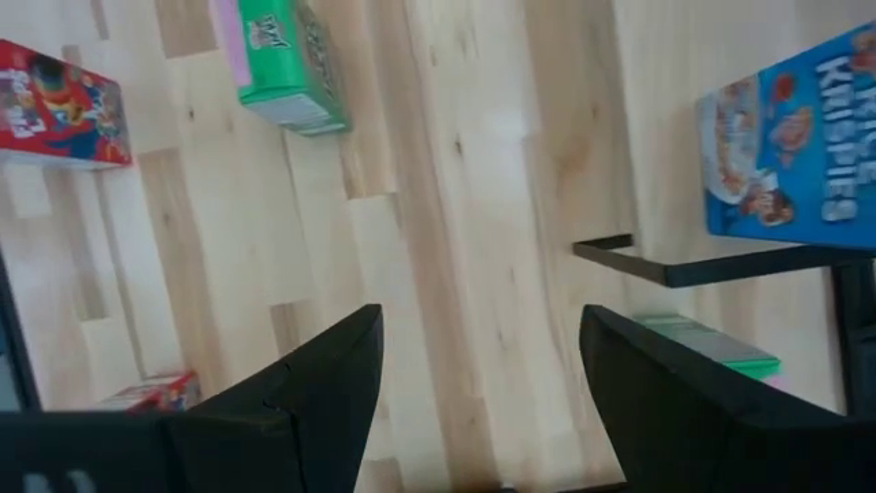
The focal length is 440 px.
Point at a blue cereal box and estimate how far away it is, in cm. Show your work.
Position in the image: (789, 121)
Edge pixels: (787, 60), (787, 240)
Apparent size = 240 - 60 = 180 px
True size: about 7.1 cm
Distance = focal length * true size / apparent size = 440 * 7.1 / 180 = 17.4 cm
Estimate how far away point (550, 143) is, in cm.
37.8
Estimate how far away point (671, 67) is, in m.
0.227
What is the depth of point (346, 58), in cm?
37.5
